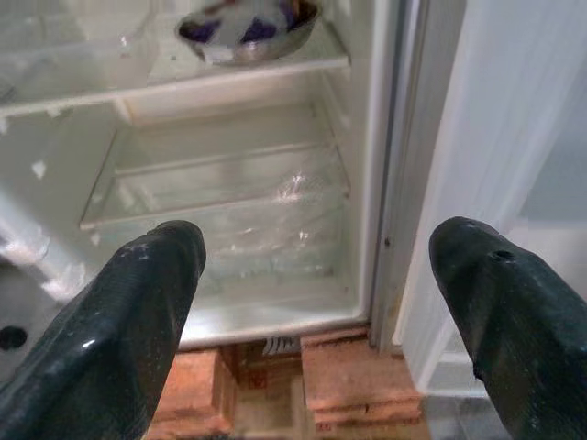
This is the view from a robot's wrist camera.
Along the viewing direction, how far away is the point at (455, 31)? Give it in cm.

23.5 centimeters

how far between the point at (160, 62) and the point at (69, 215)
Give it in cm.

24.8 centimeters

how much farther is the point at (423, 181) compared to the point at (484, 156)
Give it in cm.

9.8 centimeters

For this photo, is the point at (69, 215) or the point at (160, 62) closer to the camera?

the point at (160, 62)

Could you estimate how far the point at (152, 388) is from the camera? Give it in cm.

7.1 centimeters

